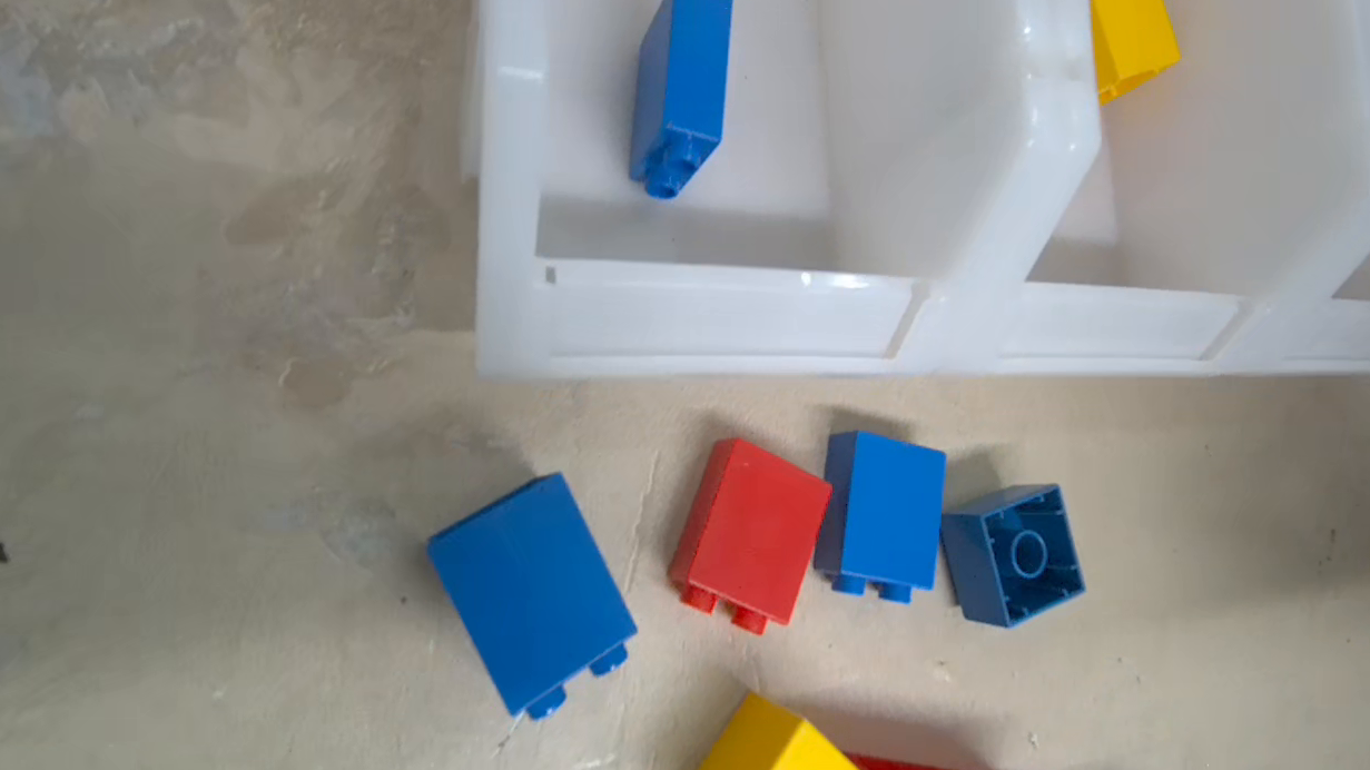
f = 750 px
Q: From the camera's point of view, is the small blue brick seen at (680, 85) or the yellow brick seen at (1127, 18) farther away?
A: the yellow brick
Q: How wide should I open the fingers to get around the large blue brick seen at (530, 591) (centimeters)?
A: 3.1 cm
